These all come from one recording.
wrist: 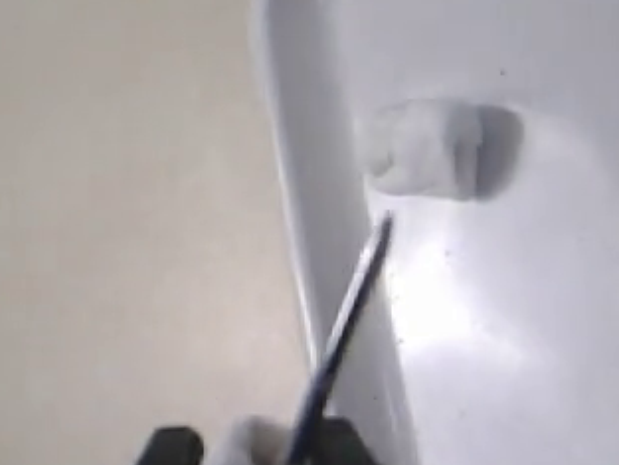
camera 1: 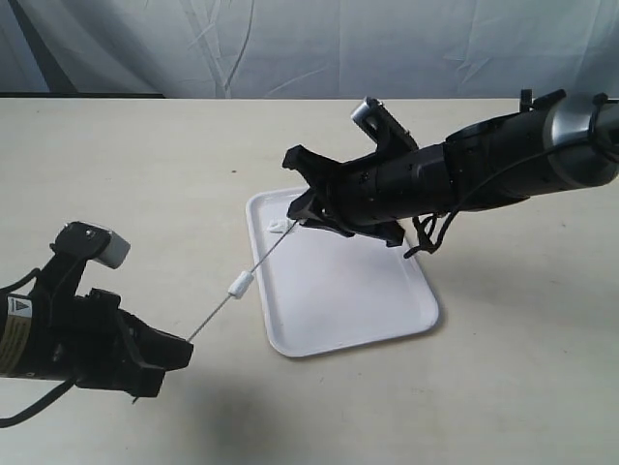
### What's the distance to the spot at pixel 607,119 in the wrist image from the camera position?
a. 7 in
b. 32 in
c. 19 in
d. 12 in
a.

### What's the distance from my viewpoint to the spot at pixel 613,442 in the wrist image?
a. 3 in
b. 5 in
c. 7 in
c.

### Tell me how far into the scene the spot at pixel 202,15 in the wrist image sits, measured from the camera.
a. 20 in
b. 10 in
b.

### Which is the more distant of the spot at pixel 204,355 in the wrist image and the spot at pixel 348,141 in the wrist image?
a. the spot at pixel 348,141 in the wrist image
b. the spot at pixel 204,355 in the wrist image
b.

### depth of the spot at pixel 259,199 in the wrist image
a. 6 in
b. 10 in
b.

